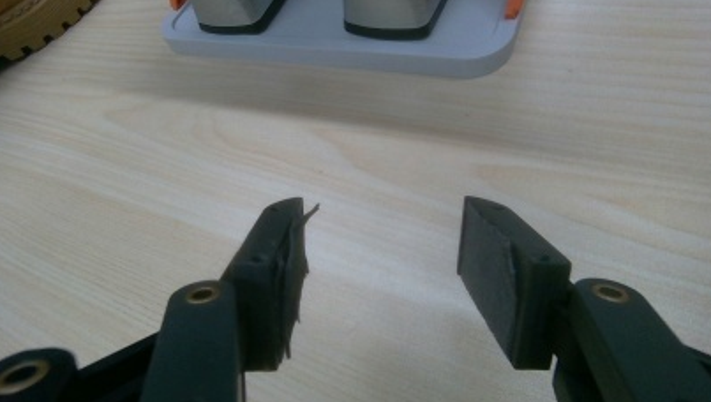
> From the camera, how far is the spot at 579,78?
183 mm
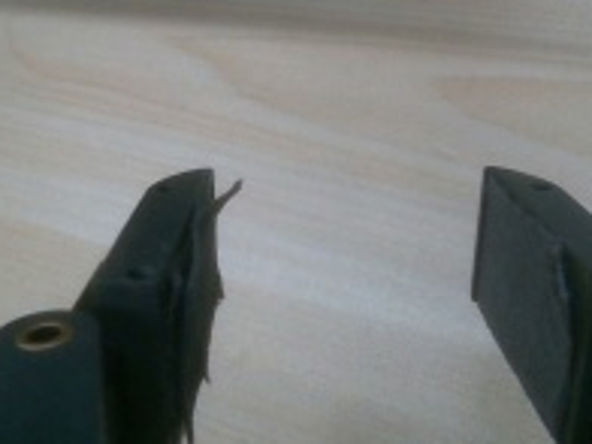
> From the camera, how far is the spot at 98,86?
205 mm
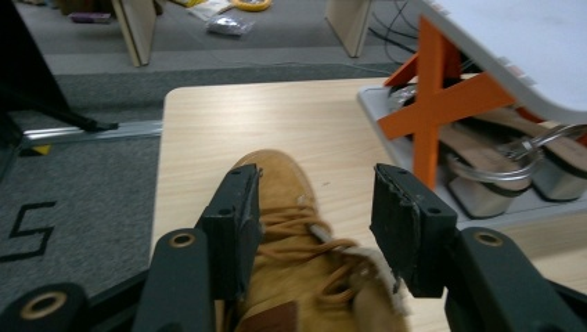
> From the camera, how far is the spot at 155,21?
1828 mm
